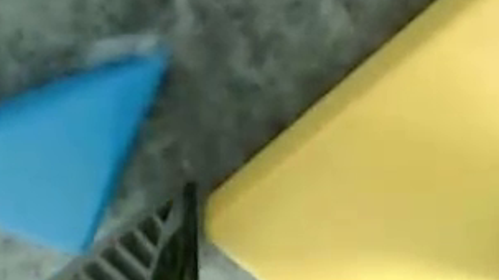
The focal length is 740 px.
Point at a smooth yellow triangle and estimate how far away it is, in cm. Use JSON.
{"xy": [386, 216], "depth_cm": 11.4}
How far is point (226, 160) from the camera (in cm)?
11.9
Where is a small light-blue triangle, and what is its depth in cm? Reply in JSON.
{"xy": [32, 163], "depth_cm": 10.9}
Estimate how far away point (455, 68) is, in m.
0.104
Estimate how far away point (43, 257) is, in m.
0.126
